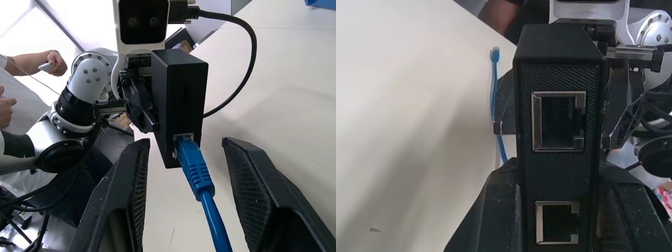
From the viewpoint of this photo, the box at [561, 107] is 8 cm away.
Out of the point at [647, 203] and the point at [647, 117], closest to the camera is the point at [647, 203].
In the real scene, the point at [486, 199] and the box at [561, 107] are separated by 3 cm, point to point.
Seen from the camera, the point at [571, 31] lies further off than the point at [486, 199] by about 2 cm.
